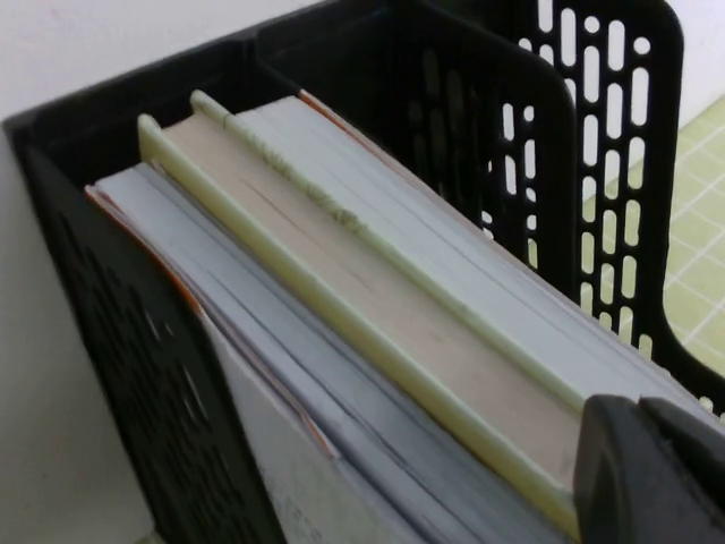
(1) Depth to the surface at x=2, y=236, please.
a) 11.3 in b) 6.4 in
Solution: a)
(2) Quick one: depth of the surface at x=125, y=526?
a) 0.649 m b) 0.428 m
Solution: b)
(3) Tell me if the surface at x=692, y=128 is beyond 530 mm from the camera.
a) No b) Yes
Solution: b)
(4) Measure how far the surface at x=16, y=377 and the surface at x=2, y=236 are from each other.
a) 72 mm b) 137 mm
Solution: a)
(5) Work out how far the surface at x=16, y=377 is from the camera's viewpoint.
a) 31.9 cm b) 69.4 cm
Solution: a)
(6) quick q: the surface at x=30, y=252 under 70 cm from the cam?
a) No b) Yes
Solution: b)
